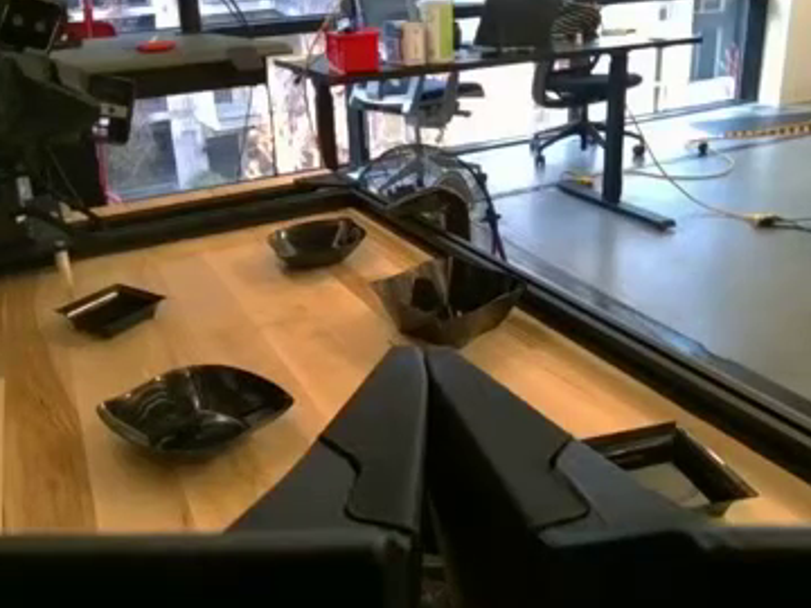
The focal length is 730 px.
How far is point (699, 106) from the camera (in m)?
4.632
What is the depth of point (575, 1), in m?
3.049
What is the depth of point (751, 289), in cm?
260.4
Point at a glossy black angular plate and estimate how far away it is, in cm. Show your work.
Location: (199, 406)
Edges: (130, 440), (261, 378)
Apparent span = sqrt((261 - 130)^2 + (440 - 378)^2) = 145 px
Actual span ≈ 8.1 cm
Depth = focal length * actual span / apparent span = 730 * 8.1 / 145 = 40.8 cm
